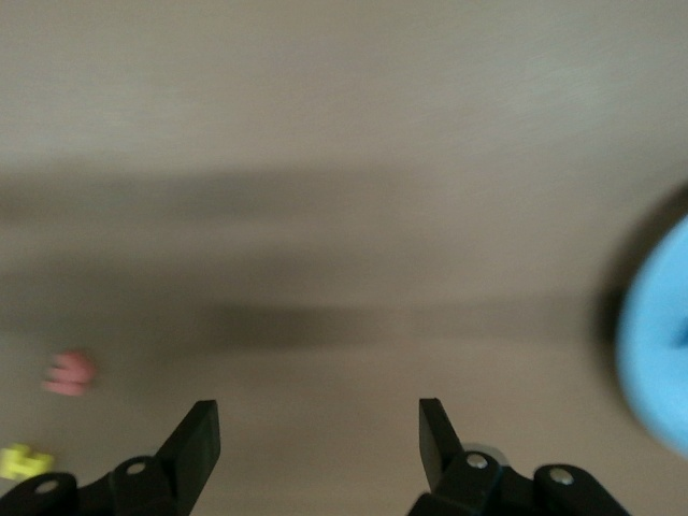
[request] Lateral offset direction of the blue plate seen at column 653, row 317 relative to the TCP: left or right? Reply in plain English.
[reply] To line up with the blue plate, the gripper must shift right.
[request] Along the gripper's pointing direction, would the blue plate lie beyond a 5 cm advance?
[reply] yes
[request] Point the gripper at the blue plate: going by the camera picture, up or down? Reply in plain English.
[reply] To be aimed dead at the blue plate, I should move in my camera view up.
